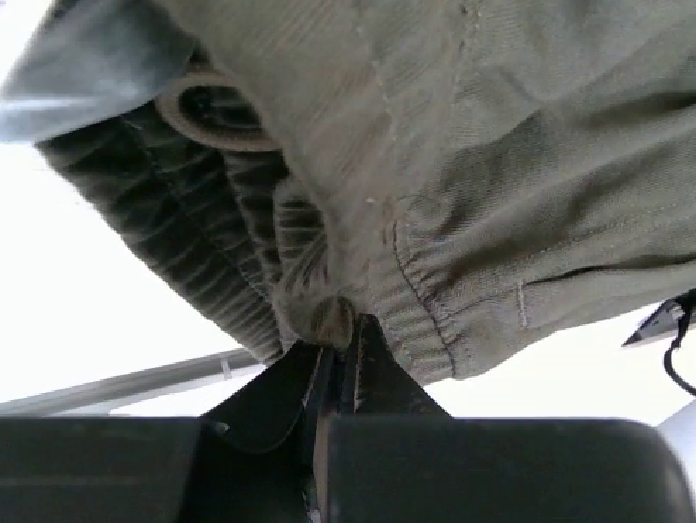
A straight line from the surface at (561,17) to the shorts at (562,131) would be two inches long.
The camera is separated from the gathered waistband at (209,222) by six inches.
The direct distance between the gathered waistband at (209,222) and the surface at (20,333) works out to four inches.
